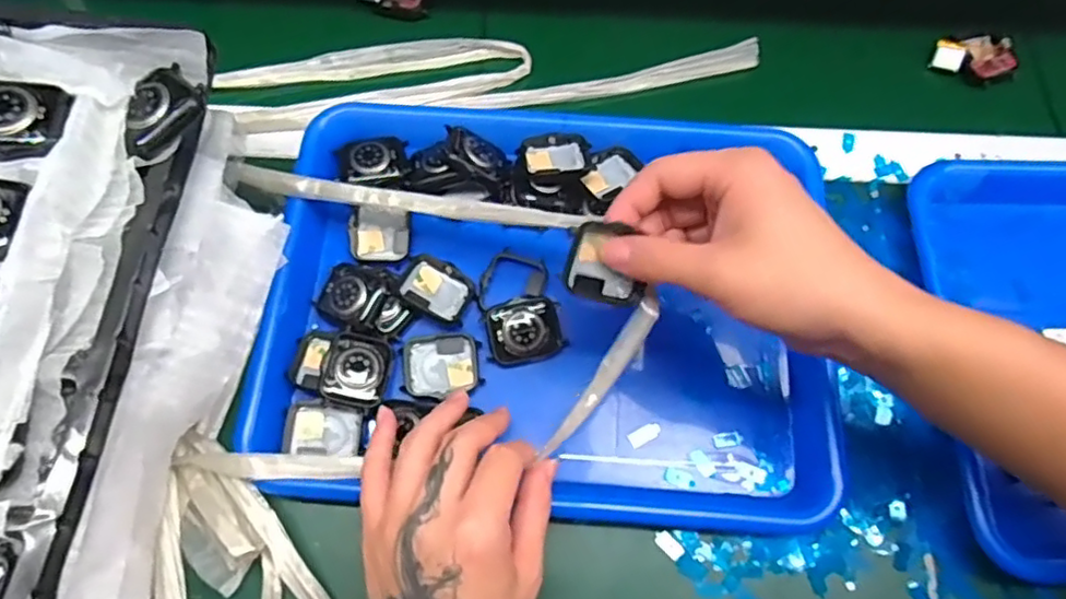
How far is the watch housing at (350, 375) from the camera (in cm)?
39.1
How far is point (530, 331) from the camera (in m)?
0.400
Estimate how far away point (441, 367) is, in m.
0.400
